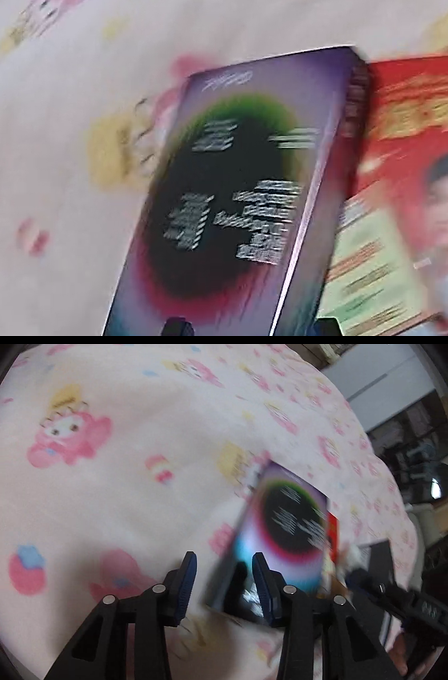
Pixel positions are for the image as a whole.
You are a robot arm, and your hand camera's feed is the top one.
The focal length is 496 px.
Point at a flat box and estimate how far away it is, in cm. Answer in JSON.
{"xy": [241, 209], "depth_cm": 17.7}
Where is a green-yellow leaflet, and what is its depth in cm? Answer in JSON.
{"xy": [373, 273], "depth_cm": 16.2}
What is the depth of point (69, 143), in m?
0.268
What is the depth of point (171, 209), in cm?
19.5
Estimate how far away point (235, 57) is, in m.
0.241
